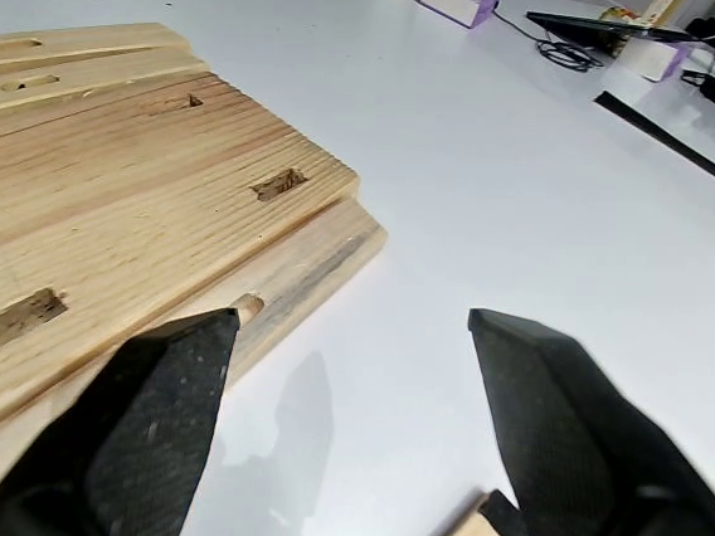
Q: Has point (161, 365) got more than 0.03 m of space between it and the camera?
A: yes
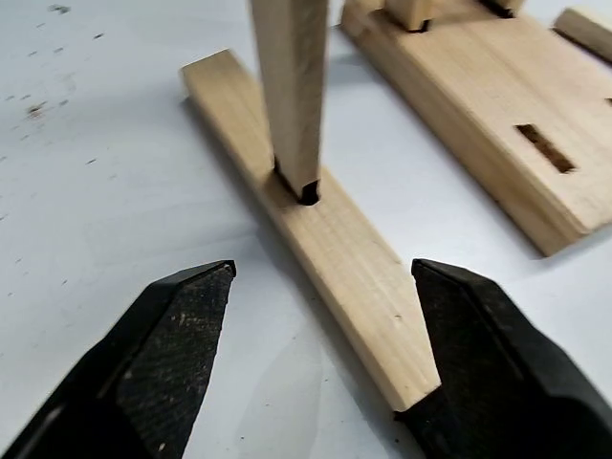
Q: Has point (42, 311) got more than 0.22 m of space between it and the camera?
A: no
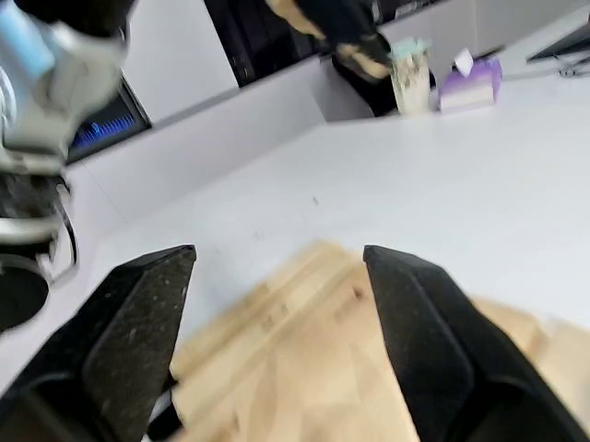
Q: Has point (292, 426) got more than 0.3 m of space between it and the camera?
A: no
